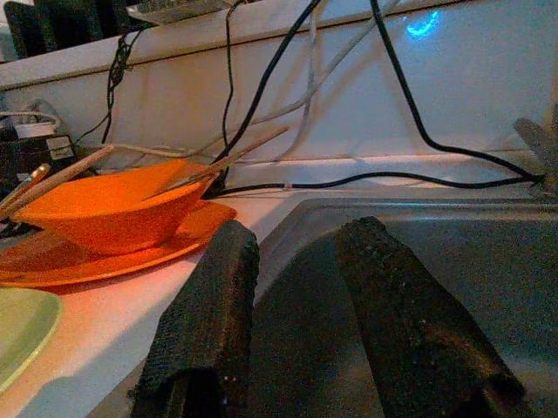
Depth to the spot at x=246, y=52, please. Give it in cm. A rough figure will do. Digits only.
45
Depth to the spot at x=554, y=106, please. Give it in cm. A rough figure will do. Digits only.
35
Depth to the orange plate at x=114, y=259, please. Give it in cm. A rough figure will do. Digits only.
31
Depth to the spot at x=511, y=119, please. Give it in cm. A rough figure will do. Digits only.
37
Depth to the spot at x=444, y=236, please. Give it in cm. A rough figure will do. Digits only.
34
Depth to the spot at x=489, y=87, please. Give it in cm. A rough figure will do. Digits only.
36
